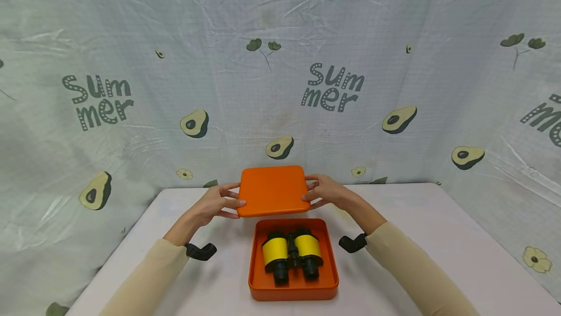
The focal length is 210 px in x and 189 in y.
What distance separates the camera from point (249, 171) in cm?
60.6

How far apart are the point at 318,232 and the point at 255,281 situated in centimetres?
19.1

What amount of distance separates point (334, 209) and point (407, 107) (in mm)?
393

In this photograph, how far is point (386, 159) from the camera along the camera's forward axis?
0.712m

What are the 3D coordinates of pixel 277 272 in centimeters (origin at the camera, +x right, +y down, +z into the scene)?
(-1.2, 27.1, 44.9)

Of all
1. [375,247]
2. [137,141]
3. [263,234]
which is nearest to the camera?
[375,247]

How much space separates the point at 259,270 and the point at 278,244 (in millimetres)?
79

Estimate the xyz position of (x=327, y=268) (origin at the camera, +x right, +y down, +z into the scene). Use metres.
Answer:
(0.103, 0.283, 0.487)

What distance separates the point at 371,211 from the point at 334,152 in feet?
1.015

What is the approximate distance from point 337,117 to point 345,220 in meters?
0.331

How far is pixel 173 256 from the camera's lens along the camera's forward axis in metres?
0.384

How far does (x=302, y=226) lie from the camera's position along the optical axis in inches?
21.14

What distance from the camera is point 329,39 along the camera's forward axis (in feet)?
1.654

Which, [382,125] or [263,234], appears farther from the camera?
[382,125]

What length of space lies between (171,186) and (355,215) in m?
0.625

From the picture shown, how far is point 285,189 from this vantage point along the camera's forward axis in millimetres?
558

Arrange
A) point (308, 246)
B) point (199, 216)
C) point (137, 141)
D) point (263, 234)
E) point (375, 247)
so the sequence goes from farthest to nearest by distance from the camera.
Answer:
1. point (137, 141)
2. point (263, 234)
3. point (308, 246)
4. point (199, 216)
5. point (375, 247)

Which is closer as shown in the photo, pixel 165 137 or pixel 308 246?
pixel 308 246

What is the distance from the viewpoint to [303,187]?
56.4 centimetres

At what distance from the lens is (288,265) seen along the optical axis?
45.7cm

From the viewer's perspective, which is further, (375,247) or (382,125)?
(382,125)

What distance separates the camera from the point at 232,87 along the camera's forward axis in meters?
0.570

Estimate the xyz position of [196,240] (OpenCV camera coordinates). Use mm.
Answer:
(-226, 237, 550)
